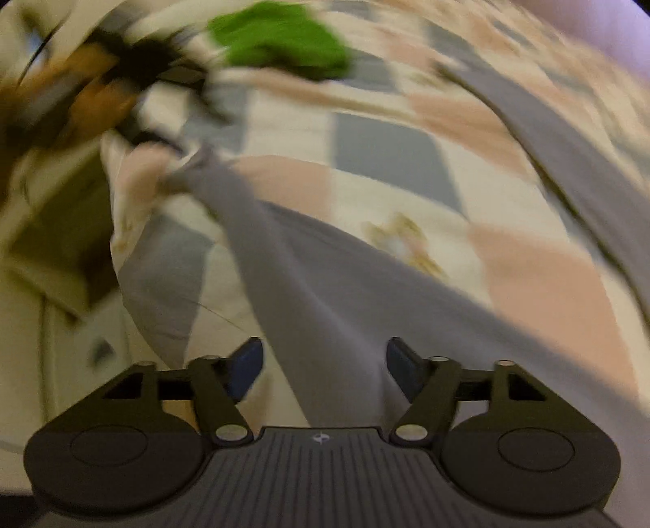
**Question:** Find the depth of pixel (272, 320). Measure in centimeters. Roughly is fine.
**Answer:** Roughly 22 cm.

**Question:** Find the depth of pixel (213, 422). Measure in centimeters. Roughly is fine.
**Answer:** Roughly 6 cm.

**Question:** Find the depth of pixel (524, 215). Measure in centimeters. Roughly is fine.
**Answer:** Roughly 23 cm.

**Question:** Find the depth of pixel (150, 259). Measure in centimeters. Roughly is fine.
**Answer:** Roughly 28 cm.

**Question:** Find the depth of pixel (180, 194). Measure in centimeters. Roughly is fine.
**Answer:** Roughly 33 cm.

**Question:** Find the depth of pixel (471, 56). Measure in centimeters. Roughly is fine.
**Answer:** Roughly 46 cm.

